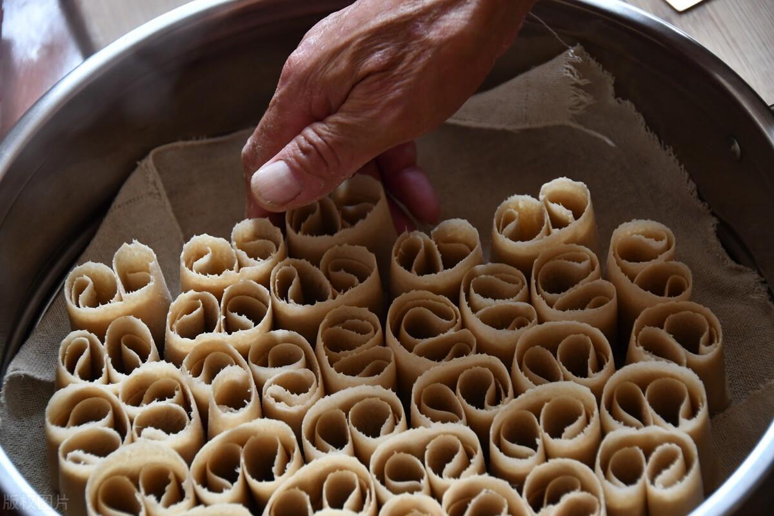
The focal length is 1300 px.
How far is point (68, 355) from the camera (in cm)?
51.3
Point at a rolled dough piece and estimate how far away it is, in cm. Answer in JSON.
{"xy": [544, 429], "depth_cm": 47.5}
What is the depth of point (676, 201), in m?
0.593
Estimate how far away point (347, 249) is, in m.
0.542
